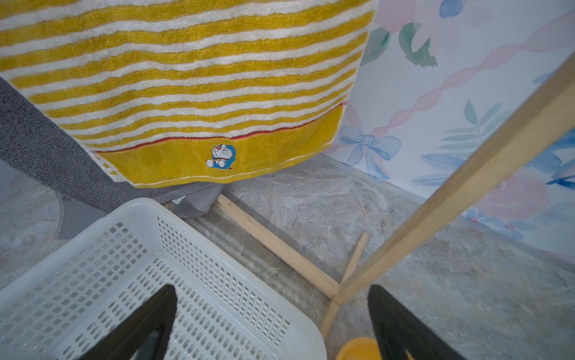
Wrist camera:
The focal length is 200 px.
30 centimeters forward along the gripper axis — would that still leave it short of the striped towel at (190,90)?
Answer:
nope
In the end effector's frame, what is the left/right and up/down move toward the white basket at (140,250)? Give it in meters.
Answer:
left by 0.234, down by 0.169
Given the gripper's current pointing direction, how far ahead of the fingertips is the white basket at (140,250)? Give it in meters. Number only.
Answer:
0.196
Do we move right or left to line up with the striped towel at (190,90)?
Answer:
left
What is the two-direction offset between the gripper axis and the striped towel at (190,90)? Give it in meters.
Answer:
left by 0.093, up by 0.071
